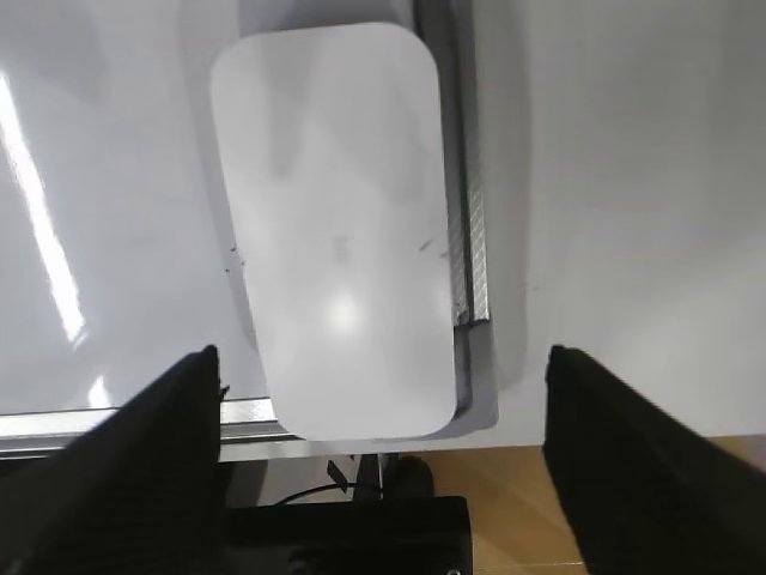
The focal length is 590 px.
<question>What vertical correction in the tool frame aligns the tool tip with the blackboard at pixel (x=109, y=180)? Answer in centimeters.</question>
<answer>up by 1.7 centimetres</answer>
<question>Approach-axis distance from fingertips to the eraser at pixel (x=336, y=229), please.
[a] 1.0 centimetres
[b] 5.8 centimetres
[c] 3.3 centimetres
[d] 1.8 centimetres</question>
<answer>[b] 5.8 centimetres</answer>
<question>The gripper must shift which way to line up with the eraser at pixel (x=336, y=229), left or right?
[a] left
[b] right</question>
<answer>[a] left</answer>
